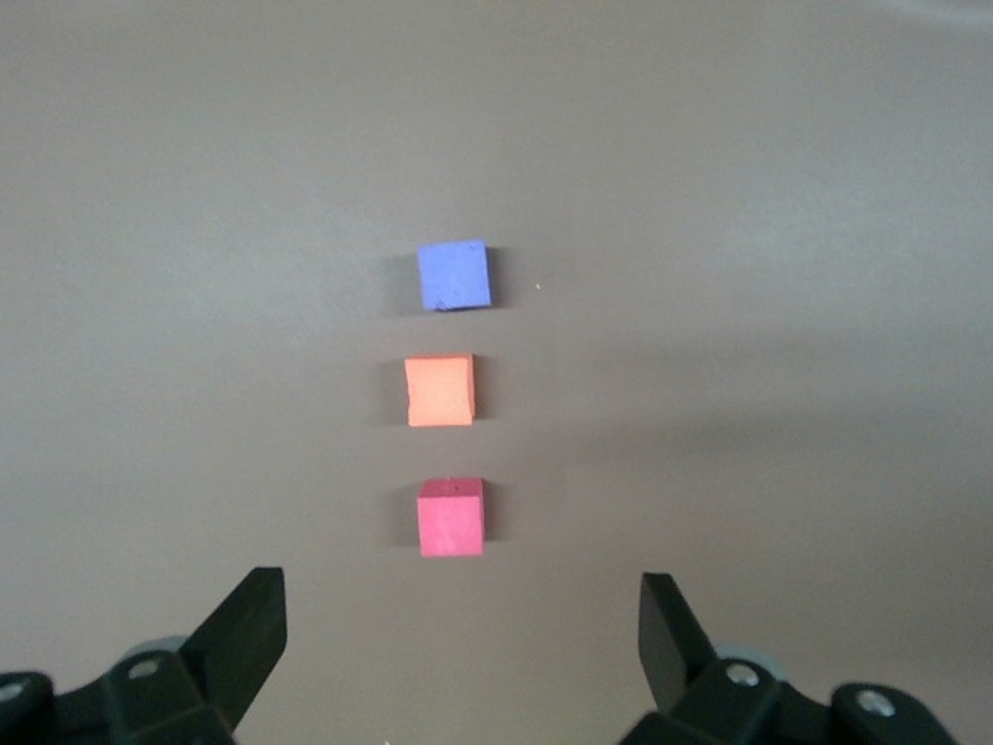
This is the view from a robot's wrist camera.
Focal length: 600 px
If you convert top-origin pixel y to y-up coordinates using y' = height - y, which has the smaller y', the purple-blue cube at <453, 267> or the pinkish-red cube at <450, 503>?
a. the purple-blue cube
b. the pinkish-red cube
b

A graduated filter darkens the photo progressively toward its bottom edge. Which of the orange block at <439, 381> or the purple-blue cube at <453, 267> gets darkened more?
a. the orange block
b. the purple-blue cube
a

